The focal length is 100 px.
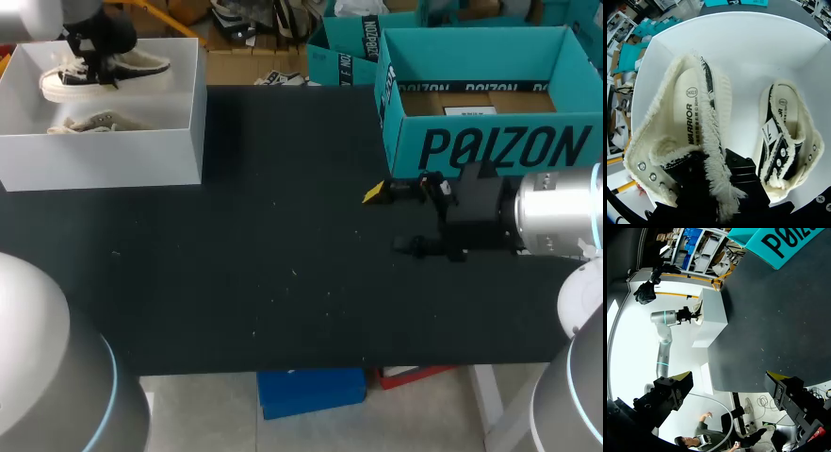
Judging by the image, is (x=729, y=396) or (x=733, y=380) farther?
(x=729, y=396)

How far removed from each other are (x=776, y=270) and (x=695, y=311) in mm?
599

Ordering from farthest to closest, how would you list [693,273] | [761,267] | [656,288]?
[693,273] → [656,288] → [761,267]

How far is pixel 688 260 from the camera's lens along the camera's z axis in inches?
61.86

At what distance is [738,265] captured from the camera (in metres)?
0.461

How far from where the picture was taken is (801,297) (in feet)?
0.590

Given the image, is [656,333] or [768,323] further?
[656,333]

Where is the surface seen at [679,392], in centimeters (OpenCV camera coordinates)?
(-3.9, 5.0, 8.0)

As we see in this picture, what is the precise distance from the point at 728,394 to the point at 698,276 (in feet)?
8.837

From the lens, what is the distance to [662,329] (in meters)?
0.564

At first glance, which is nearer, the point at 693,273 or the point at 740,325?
the point at 740,325

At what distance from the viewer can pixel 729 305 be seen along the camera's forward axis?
0.542 metres

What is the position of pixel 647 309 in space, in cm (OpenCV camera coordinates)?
(-143.6, -58.1, 151.7)

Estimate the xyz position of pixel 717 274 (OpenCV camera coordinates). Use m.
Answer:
(-0.076, -1.720, 2.183)

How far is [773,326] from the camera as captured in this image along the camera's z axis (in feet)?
0.914

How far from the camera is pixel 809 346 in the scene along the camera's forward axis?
0.546 feet

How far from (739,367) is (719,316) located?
0.296 m

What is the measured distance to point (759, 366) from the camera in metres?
0.328

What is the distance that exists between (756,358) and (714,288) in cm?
228.0

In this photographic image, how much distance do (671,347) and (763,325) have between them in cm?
156.0

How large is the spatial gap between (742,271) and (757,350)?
0.425 metres

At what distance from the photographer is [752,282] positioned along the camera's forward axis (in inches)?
14.29

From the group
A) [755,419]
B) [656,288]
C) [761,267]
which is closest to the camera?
[761,267]
